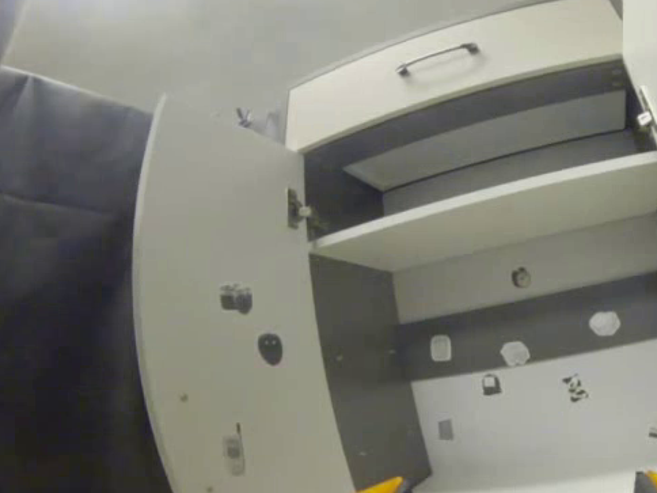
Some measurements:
In this photo, of the spot at (259, 61) and the spot at (576, 213), the one closer to the camera is the spot at (576, 213).
In this photo, of the spot at (376, 315) and the handle seen at (439, 57), the one closer to the camera is the handle seen at (439, 57).
In this photo, of the spot at (627, 224) and the spot at (513, 261), the one closer to the camera is the spot at (627, 224).
In this photo, of the spot at (364, 246) and the spot at (231, 94), the one closer to the camera is the spot at (364, 246).
